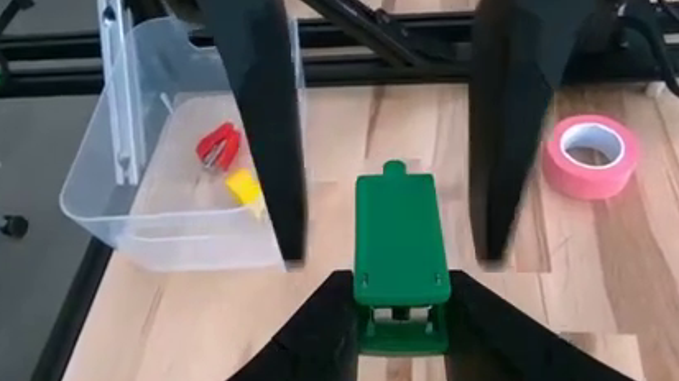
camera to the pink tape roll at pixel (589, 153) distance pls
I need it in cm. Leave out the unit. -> 39
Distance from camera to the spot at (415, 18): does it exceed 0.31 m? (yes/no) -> yes
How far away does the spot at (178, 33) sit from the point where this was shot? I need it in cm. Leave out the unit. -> 45
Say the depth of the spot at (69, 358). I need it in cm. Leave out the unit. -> 36
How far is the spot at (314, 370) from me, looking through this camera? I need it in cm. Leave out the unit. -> 7
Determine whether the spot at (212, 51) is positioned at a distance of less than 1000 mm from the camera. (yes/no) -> yes
